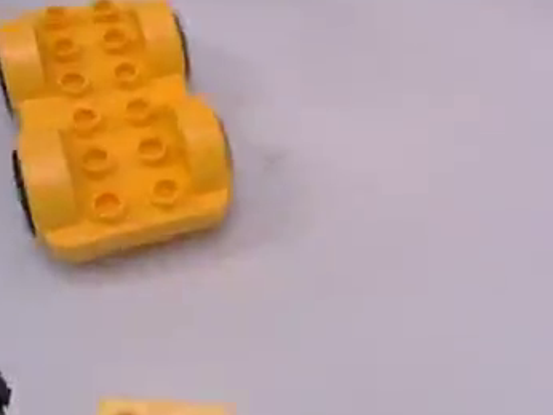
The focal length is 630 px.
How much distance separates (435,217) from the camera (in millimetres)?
215

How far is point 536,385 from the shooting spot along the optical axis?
0.19 meters

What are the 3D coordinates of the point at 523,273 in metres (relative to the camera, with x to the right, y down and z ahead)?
(0.083, 0.022, 0.207)

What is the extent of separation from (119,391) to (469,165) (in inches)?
5.64

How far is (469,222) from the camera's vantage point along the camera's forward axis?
216 mm

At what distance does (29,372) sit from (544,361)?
5.86 inches

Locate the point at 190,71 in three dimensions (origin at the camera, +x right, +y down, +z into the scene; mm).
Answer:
(-32, -52, 238)

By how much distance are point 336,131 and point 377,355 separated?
0.279 ft

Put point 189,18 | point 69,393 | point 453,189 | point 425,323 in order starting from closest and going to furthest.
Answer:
point 69,393, point 425,323, point 453,189, point 189,18

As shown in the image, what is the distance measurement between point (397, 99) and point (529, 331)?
0.10 m

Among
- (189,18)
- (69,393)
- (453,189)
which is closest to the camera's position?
(69,393)

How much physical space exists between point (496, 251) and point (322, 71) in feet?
0.32

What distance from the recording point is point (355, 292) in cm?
19.6

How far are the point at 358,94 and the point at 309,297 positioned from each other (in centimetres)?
9.0

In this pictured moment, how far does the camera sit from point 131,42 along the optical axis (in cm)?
21.0

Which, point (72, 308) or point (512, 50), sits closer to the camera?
point (72, 308)

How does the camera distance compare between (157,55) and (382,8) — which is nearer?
(157,55)

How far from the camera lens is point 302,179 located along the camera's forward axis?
0.714 feet

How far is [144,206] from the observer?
180mm

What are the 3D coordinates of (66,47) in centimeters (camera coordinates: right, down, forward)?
(-7.0, -5.3, 20.7)

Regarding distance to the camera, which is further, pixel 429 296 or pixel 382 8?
pixel 382 8

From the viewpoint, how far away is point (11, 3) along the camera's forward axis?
247 mm

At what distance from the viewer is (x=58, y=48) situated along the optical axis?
8.09 inches
